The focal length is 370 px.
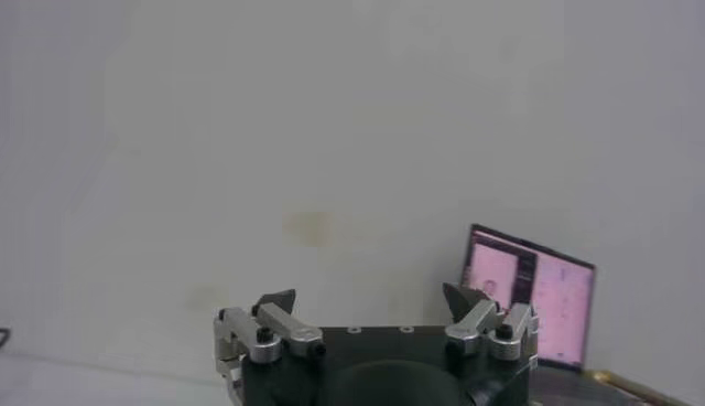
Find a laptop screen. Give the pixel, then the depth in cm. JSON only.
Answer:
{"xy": [561, 308], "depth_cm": 79.3}

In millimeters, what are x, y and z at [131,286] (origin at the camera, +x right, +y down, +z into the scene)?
(-397, 139, 640)

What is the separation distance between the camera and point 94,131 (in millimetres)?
626

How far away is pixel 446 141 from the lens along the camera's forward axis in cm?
81.7

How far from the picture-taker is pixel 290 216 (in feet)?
2.368

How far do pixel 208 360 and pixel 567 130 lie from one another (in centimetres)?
95.5

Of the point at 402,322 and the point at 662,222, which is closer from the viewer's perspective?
the point at 402,322

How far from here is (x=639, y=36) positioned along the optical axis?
3.173 ft

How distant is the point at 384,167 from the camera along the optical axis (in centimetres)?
77.8

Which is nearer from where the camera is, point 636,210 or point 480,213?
point 480,213

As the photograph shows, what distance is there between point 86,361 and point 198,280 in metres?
0.214

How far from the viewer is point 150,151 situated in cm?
65.4

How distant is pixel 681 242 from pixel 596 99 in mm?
458

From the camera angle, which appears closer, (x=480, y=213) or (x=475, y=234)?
(x=475, y=234)

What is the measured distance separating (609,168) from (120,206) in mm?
1107

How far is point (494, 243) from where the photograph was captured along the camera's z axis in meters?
0.742

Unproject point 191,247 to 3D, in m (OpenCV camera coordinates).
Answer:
(-0.305, 0.074, 0.671)

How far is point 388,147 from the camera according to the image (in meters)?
0.781
